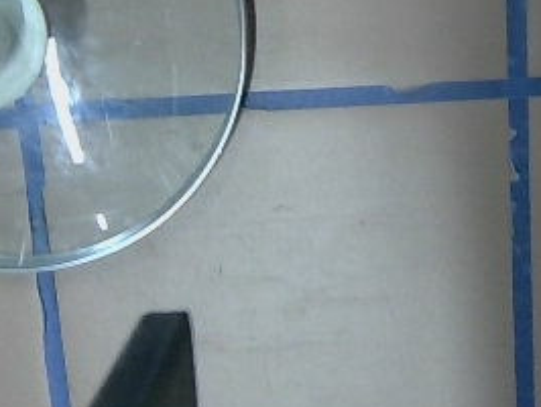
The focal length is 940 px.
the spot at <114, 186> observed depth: 46.2 cm
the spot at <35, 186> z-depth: 46.7 cm
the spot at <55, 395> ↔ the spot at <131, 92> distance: 15.7 cm
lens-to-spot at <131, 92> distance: 44.9 cm
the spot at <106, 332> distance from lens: 48.1 cm
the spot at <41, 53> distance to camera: 43.0 cm
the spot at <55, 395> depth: 49.2 cm
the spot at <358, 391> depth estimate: 47.1 cm
